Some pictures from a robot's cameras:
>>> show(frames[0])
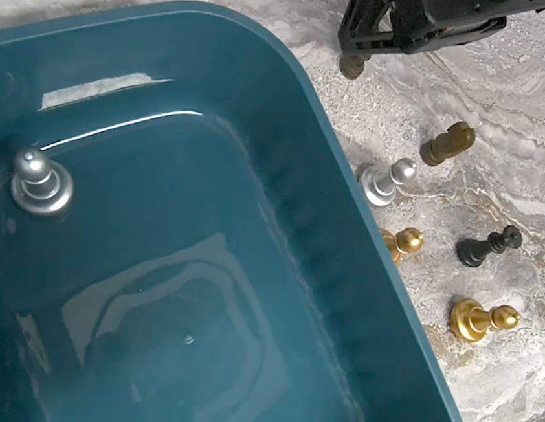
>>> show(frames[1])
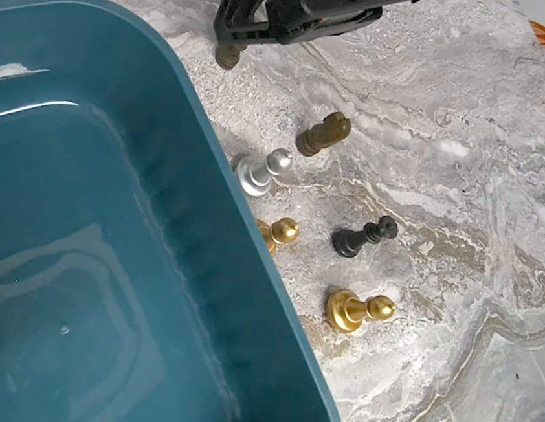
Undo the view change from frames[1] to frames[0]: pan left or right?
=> Right.
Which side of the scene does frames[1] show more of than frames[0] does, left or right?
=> Right.
